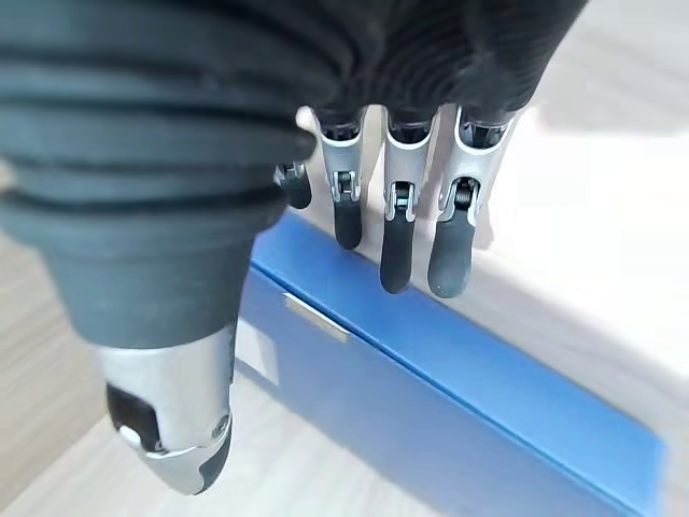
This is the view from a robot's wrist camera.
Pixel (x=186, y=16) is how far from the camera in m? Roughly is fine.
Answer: 0.04
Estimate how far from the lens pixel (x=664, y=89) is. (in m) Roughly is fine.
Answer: 0.11
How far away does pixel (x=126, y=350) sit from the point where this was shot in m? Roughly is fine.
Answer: 0.06
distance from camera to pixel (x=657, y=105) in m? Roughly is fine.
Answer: 0.11
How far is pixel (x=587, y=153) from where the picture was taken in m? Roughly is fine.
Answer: 0.13
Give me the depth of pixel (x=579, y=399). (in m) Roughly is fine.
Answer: 0.17
